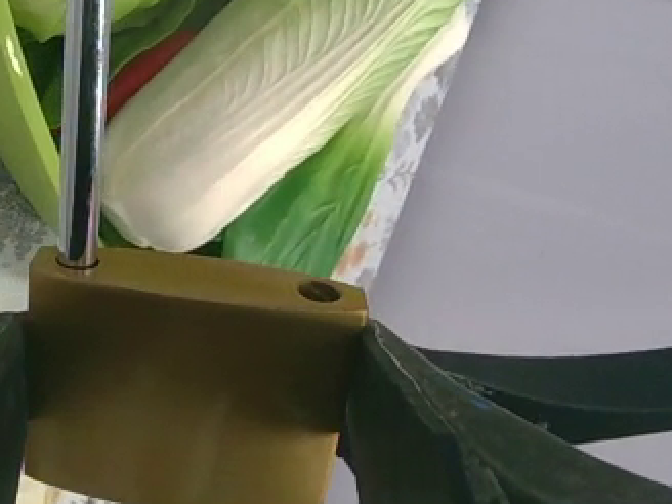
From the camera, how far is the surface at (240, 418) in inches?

Seen from the camera, the surface at (240, 418) lies at a depth of 5.4in.

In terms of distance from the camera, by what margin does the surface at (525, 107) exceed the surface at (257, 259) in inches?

Measured from the camera, the surface at (525, 107) sits behind the surface at (257, 259) by 22.1in.

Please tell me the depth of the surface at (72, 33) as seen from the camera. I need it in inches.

The scene depth at the surface at (72, 33) is 4.5in.

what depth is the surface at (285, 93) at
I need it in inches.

Measured from the camera, the surface at (285, 93) is 13.0in away.

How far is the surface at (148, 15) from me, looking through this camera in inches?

The surface at (148, 15) has a depth from the camera of 13.5in.

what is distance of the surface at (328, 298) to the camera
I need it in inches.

The surface at (328, 298) appears at a camera distance of 5.5in.

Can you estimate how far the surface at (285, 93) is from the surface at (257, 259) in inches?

Measured in 3D, the distance from the surface at (257, 259) to the surface at (285, 93) is 3.5in.

